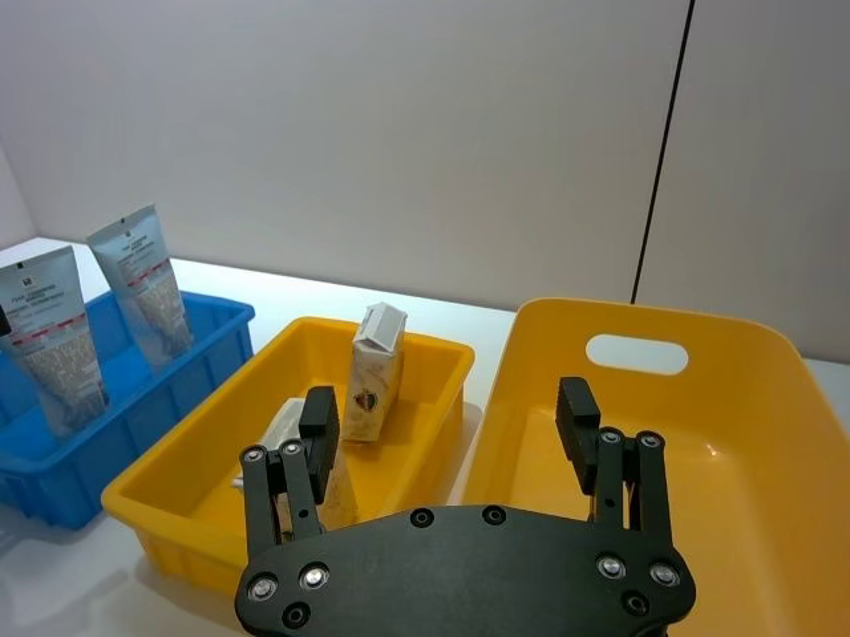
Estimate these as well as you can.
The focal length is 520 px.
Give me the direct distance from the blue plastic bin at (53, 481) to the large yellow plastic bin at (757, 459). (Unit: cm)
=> They're about 50.8 centimetres apart.
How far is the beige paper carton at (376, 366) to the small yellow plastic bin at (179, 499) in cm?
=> The distance is about 16.9 centimetres.
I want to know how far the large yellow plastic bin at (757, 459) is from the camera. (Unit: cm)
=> Its depth is about 39.5 centimetres.
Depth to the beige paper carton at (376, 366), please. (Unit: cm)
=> It's roughly 40.1 centimetres from the lens.
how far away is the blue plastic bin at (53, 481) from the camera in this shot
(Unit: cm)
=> 35.2 centimetres or so.
